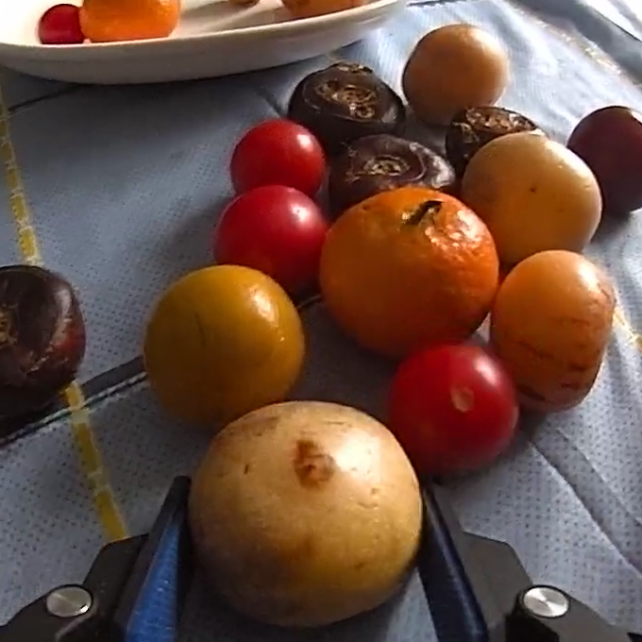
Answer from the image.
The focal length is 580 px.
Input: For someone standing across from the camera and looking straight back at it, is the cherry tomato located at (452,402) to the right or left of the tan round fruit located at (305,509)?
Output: left
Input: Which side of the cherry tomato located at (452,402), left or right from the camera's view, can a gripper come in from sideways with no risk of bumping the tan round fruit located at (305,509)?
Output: right
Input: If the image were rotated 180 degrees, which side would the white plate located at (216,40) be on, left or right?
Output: right
